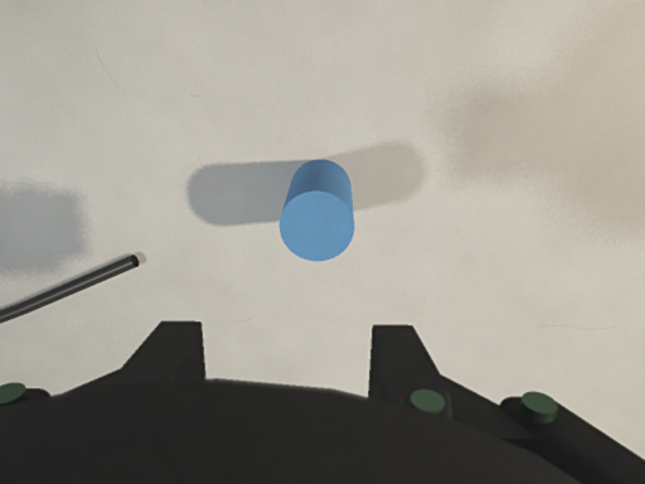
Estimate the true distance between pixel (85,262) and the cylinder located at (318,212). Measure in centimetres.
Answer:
The distance is about 11.0cm.
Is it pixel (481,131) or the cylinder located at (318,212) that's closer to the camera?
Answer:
The cylinder located at (318,212), by the look of it.
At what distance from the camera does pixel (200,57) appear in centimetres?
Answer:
The depth is 17.3cm.
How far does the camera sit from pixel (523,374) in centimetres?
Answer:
I'd say 22.1cm.
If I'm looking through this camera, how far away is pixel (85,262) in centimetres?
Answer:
Looks like 20.5cm.
